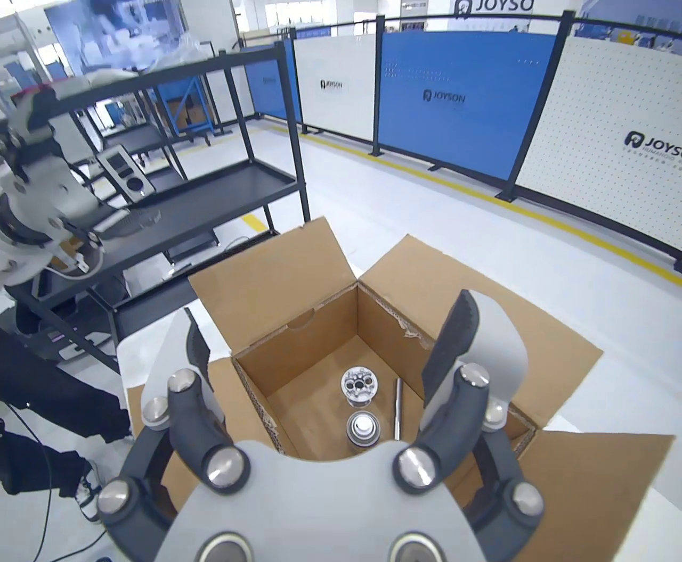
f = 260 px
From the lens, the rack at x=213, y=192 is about 80.6cm away.
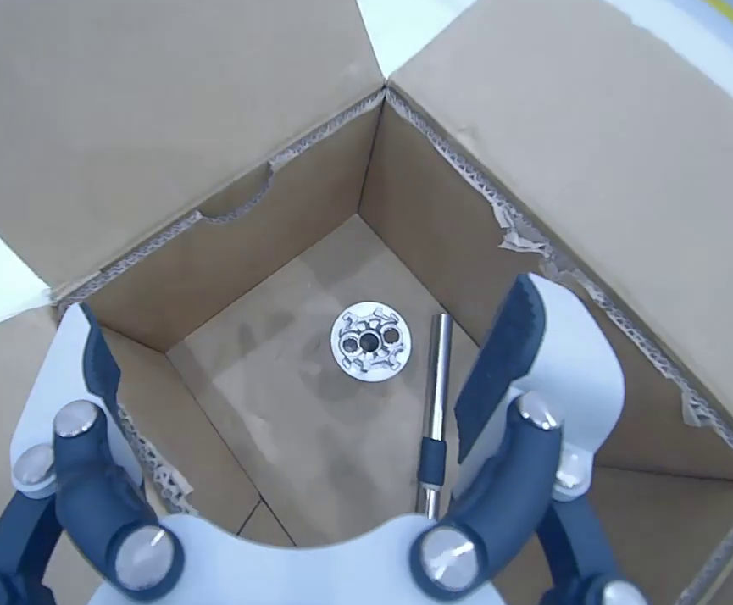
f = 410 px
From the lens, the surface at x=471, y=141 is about 22.7cm away.
